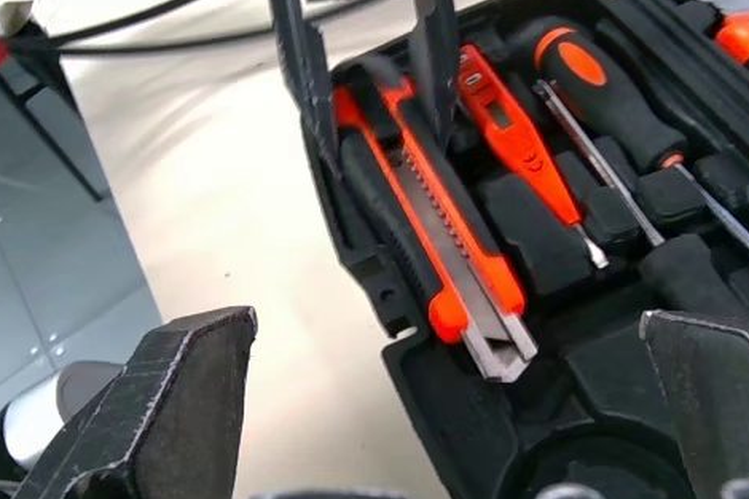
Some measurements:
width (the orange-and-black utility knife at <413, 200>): 3.0 cm
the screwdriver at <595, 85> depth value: 23.1 cm
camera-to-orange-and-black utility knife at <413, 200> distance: 21.3 cm
